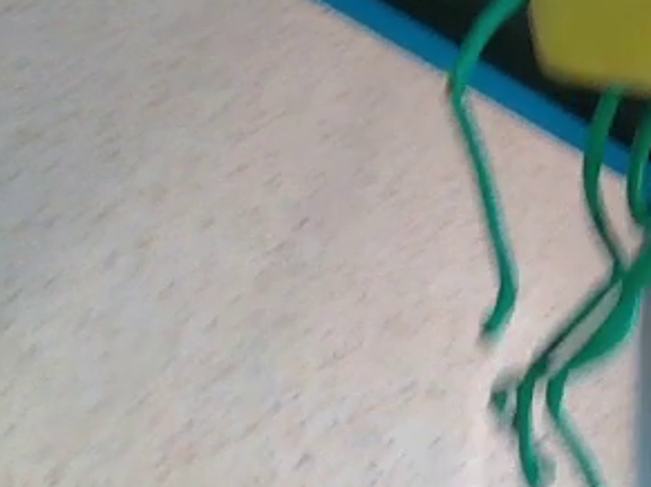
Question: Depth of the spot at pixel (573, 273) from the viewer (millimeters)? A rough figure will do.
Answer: 460 millimeters.

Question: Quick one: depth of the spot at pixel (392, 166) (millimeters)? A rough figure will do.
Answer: 455 millimeters.

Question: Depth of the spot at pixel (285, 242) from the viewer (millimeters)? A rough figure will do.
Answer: 393 millimeters.

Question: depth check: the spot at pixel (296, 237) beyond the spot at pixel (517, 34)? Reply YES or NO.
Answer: NO.

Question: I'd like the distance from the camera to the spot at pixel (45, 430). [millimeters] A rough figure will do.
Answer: 299 millimeters.

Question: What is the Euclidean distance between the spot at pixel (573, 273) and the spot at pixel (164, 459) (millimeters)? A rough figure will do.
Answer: 249 millimeters.

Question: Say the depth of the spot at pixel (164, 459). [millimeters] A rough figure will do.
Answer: 308 millimeters.

